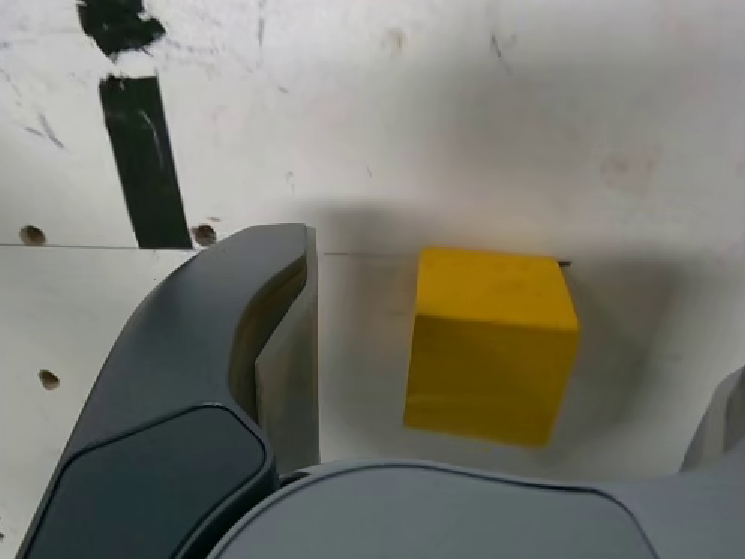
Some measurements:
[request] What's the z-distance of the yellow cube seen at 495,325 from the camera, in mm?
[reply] about 139 mm
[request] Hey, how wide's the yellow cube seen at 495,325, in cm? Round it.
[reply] about 4 cm
